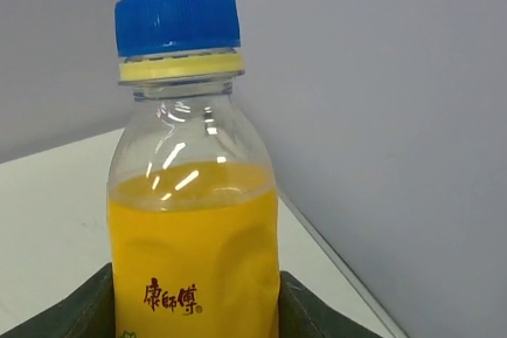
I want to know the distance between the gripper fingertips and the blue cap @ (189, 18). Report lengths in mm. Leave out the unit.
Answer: 78
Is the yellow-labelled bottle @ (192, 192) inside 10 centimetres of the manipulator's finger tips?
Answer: Yes
